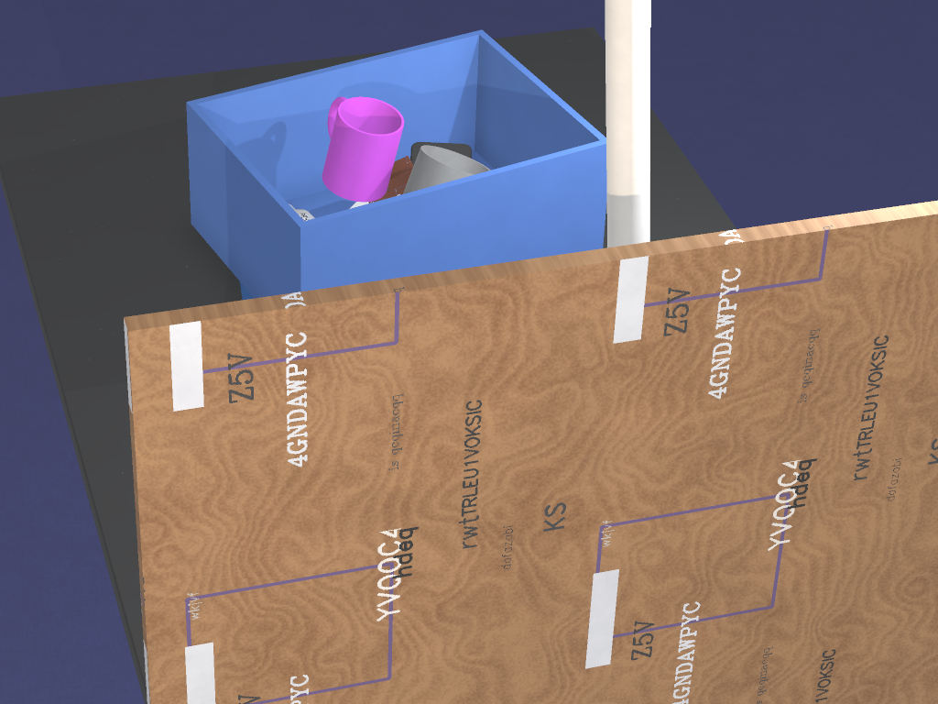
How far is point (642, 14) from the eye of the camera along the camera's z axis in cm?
212.5

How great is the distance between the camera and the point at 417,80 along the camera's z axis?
9.717ft

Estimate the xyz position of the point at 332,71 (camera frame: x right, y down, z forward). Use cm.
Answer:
(-16.3, -33.6, 288.9)

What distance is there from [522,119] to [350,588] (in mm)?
949

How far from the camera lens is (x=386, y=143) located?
9.102 ft

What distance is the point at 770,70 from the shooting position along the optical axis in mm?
4558

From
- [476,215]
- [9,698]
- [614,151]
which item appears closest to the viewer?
[614,151]

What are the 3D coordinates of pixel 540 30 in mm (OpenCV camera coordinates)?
(139, -621, 4653)

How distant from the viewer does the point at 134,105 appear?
3.14 m

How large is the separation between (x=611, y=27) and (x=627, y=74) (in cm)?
4.7

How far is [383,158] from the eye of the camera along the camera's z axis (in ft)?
9.15

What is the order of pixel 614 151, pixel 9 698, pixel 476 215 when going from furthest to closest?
pixel 9 698
pixel 476 215
pixel 614 151

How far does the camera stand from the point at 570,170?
2.77 meters

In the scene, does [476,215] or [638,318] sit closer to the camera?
[638,318]

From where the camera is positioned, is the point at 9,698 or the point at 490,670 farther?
the point at 9,698

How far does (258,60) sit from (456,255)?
1867mm

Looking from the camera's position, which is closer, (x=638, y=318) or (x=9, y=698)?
(x=638, y=318)

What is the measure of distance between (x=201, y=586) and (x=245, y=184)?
746 mm

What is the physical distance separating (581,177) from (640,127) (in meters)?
0.58

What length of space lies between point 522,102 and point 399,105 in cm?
15.8

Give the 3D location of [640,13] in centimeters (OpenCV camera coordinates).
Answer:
(15.2, -29.9, 212.3)

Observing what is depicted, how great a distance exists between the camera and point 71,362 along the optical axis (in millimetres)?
2686

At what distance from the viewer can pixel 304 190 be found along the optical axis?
116.74 inches
